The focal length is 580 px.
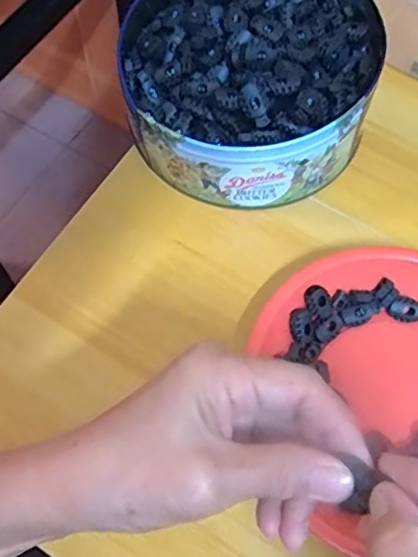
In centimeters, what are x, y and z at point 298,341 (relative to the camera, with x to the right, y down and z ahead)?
(5.9, 4.2, 38.4)

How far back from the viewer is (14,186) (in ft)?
3.685

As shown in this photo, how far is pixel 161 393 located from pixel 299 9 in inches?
13.54

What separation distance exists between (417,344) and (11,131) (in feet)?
3.205

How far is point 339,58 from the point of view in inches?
16.53

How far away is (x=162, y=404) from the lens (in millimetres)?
234

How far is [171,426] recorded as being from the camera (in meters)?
0.228

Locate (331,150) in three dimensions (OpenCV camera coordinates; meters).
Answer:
(0.085, -0.089, 0.405)

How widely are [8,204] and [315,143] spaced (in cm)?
84.8

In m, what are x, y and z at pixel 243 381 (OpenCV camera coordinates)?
(0.014, 0.041, 0.234)

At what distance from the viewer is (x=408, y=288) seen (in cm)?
40.1

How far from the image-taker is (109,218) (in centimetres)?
42.7

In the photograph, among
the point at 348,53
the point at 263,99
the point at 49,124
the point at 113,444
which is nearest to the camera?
the point at 113,444

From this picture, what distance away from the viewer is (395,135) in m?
0.467

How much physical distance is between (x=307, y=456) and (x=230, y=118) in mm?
236

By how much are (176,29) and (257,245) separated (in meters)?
0.172

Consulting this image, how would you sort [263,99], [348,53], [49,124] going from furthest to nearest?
[49,124] > [348,53] > [263,99]

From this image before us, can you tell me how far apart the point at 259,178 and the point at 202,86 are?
0.073 meters

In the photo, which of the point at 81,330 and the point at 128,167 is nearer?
the point at 81,330

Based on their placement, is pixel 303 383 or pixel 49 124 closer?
pixel 303 383

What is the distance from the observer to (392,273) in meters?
0.402

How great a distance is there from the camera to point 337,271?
400mm

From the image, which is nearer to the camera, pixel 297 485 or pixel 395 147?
pixel 297 485
